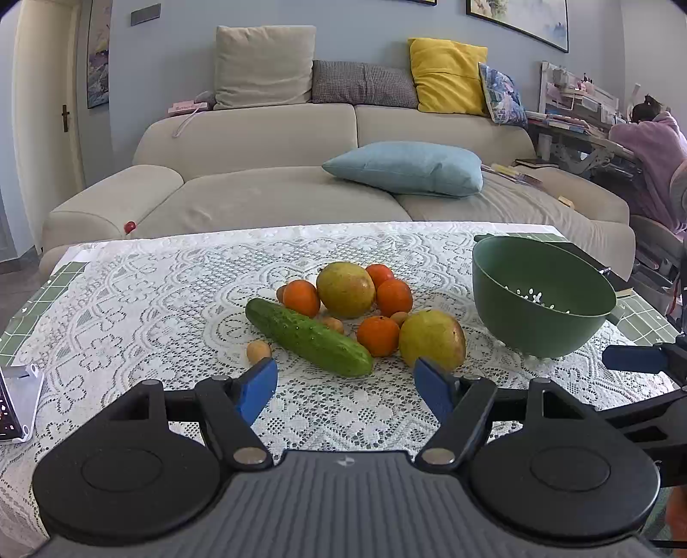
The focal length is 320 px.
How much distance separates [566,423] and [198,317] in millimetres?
392

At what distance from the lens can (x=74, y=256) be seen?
20.49 inches

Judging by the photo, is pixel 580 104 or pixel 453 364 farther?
pixel 580 104

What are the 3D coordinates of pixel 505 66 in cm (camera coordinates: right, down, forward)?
(89.8, -123.0, 130.7)

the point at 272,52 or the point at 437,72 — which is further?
the point at 437,72

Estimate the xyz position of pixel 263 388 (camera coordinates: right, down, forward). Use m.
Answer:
(-0.033, 0.041, 0.121)

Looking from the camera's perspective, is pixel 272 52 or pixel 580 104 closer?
pixel 272 52

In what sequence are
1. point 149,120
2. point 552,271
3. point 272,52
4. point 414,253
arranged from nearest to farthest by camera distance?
point 552,271
point 414,253
point 272,52
point 149,120

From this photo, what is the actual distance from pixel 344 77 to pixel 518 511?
4.959 ft

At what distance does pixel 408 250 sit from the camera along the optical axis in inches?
21.42

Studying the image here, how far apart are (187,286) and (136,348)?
5.59 inches

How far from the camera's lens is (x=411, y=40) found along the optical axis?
1196mm

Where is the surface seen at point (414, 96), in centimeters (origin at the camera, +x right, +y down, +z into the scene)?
(31.8, -87.6, 126.8)

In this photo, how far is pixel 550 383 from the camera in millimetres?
85

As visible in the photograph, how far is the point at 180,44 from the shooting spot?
41.00 inches

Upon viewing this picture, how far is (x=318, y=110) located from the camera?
1218 mm

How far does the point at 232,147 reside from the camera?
1177mm

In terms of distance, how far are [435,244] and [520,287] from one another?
0.194 m

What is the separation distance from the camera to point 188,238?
58.6 cm

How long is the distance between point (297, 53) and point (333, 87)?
23.9cm

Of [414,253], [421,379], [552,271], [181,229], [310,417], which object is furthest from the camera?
[181,229]

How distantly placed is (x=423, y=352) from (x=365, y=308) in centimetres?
10.2

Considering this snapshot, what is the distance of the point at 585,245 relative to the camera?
2.703ft
